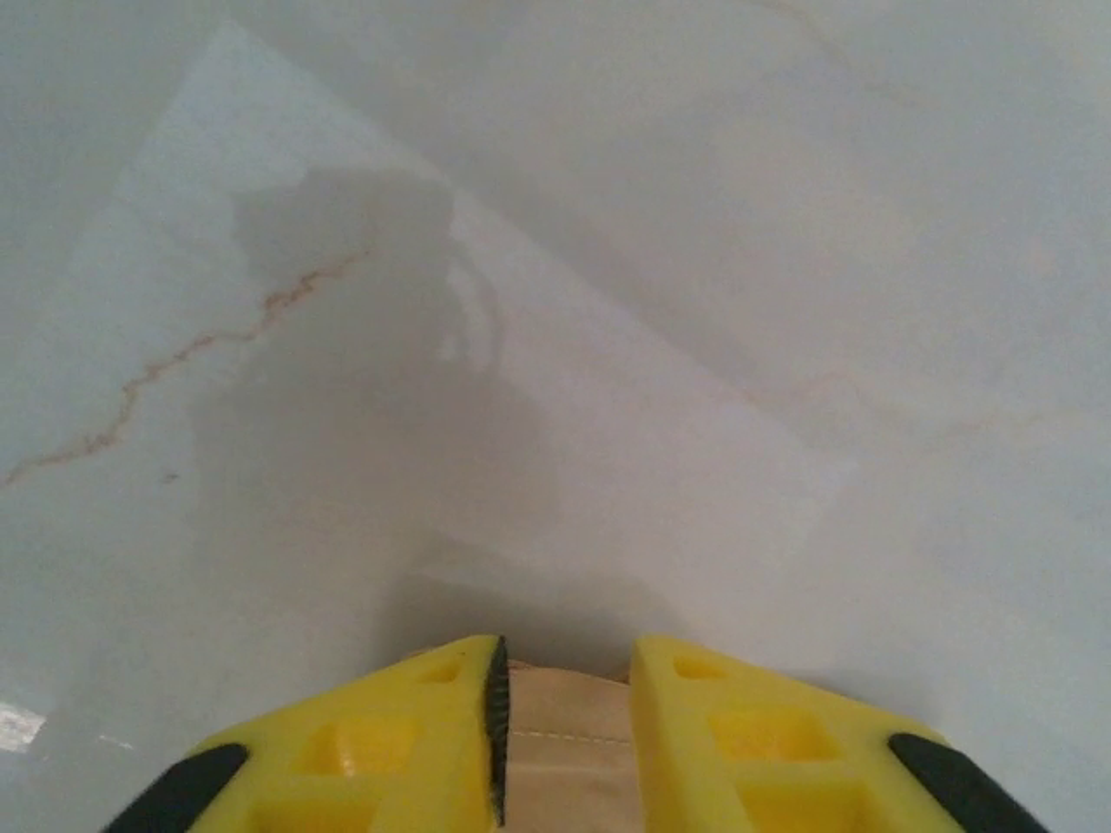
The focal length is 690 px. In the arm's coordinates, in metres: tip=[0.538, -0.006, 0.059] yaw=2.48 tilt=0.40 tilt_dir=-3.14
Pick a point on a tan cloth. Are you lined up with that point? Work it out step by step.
Tan cloth: pixel (573, 764)
Going straight down, the gripper lands at: (508, 570)
Error right in the image ≈ 0.007 m
Error up in the image ≈ -0.030 m
Image right, in the arm's axes = (cos(yaw), sin(yaw)) = (cos(2.48), sin(2.48)) = (-0.789, 0.614)
Image up, in the arm's axes = (-sin(yaw), cos(yaw)) = (-0.614, -0.789)
Move = error right × image right + error up × image up = 0.007 × (-0.789, 0.614) + (-0.030) × (-0.614, -0.789) = (0.013, 0.028) m
Goal = tip + move = (0.538, -0.006) + (0.013, 0.028) = (0.551, 0.022) m
Distance to move = √(0.013² + 0.028²) = 0.031 m
Lined up (within 0.02 m)? 0.031 ≥ 0.02, so no
